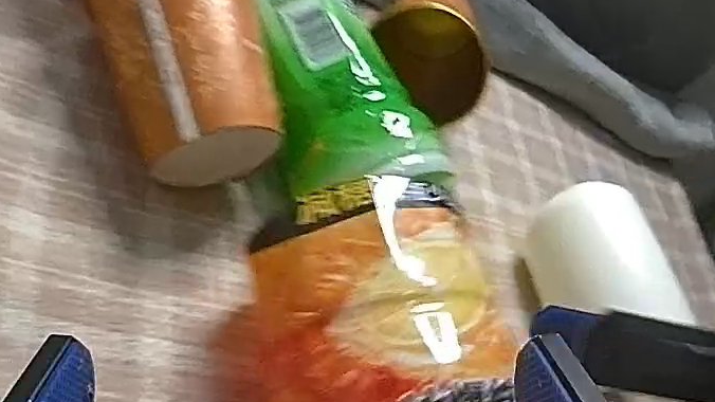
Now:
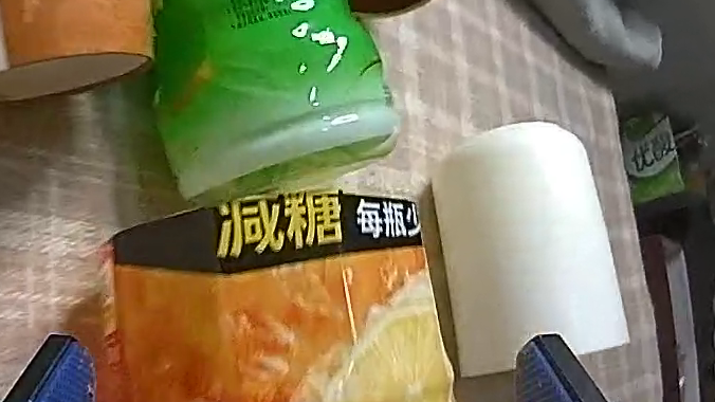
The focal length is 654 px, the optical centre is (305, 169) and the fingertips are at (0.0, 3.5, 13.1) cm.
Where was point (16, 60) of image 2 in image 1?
[203, 131]
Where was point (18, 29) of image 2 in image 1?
[201, 113]
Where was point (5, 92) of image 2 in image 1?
[190, 179]
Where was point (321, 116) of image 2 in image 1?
[395, 160]
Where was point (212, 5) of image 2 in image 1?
[316, 106]
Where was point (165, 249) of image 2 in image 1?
[274, 235]
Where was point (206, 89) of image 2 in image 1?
[319, 155]
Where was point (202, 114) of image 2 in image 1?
[318, 172]
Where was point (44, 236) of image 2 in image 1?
[218, 269]
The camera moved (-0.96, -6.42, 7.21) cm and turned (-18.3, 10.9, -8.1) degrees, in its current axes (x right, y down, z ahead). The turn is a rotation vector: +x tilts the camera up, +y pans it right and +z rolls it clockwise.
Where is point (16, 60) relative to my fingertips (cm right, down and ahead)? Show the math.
Same point in image 1: (203, 131)
Lens distortion: significant, but it mostly cancels in the depth
Corrected for the turn = (203, 131) rotated by (18.3, -10.9, 8.1) degrees = (79, -124)
Disparity in y = -124 − 60 = -184 px
Pixels from centre = -124 − 169 = -293 px
Depth = (focal length × move down − pixels from centre × move ahead) ÷ disparity = (654 × (-6.42) − (-293) × 7.21) ÷ (-184) = (-4198.68 − (-2112.53)) ÷ (-184) = -2086.15 ÷ (-184) = 11.3 cm
Right of the camera ≈ -5.5 cm
Down from the camera ≈ -2.1 cm
Offset = (right, down, depth) − fingertips = (-5.5, -2.1, 11.3) − (0.0, 3.5, 13.1) = (-5.5, -5.6, -1.8) cm
Between the fingers? no
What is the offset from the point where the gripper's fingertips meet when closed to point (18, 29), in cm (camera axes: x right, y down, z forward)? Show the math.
Same point in image 1: (201, 113)
Lens distortion: significant, but it mostly cancels in the depth
Corrected for the turn = (201, 113) rotated by (18.3, -10.9, 8.1) degrees = (78, -147)
Disparity in y = -147 − 29 = -176 px
Pixels from centre = -147 − 169 = -316 px
Depth = (focal length × move down − pixels from centre × move ahead) ÷ disparity = (654 × (-6.42) − (-316) × 7.21) ÷ (-176) = (-4198.68 − (-2278.36)) ÷ (-176) = -1920.32 ÷ (-176) = 10.9 cm
Right of the camera ≈ -5.2 cm
Down from the camera ≈ -2.6 cm
Offset = (right, down, depth) − fingertips = (-5.2, -2.6, 10.9) − (0.0, 3.5, 13.1) = (-5.2, -6.1, -2.2) cm
Between the fingers? no
